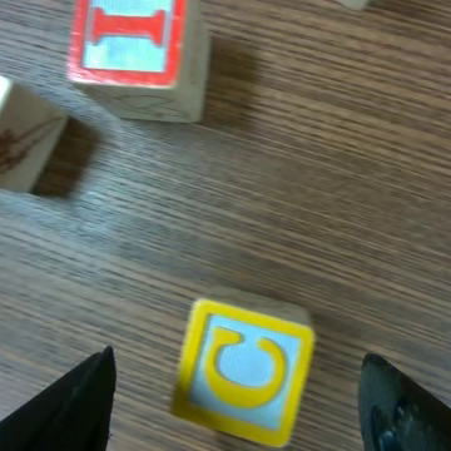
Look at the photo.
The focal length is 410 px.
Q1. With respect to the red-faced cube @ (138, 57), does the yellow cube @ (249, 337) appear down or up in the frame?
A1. down

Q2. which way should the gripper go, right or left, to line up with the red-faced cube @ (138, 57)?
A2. left

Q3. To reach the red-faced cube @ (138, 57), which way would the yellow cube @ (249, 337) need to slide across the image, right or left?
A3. left

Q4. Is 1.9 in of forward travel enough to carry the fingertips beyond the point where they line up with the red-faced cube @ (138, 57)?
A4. Yes.

